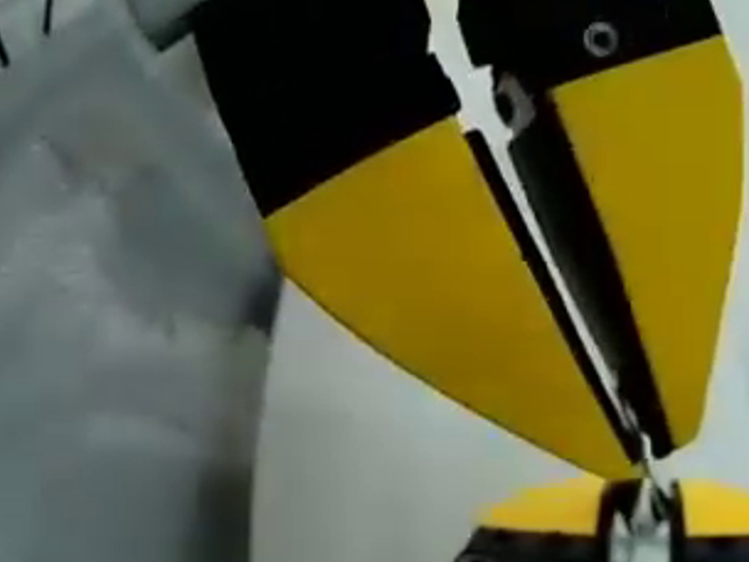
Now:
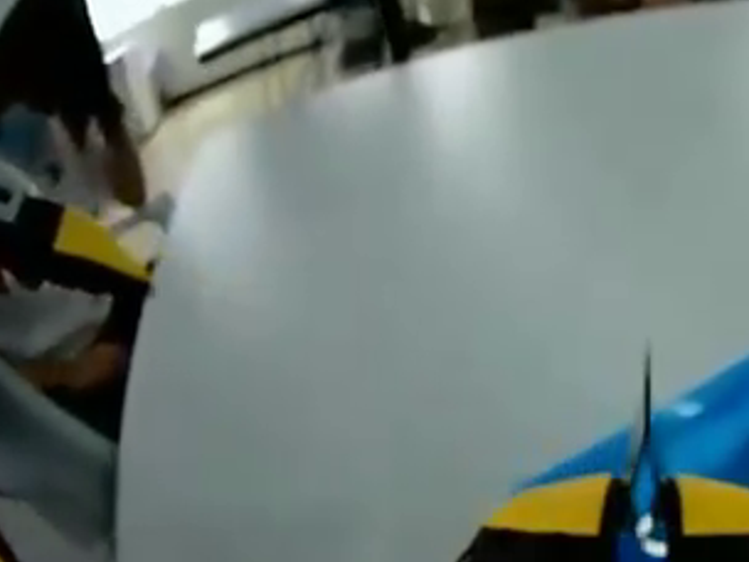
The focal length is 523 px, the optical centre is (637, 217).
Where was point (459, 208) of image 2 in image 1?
hidden
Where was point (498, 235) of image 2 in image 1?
out of view
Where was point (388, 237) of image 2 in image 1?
hidden
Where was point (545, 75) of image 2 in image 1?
out of view
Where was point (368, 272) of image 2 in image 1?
hidden
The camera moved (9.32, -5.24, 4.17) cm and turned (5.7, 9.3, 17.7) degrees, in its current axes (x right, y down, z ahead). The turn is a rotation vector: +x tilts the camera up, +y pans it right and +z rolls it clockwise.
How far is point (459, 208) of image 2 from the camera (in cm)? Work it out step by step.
In image 1: hidden, so can't triangulate
Depth ~ 34.5 cm
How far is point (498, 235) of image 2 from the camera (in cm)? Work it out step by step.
In image 1: out of view, so can't triangulate
Depth ~ 32.0 cm
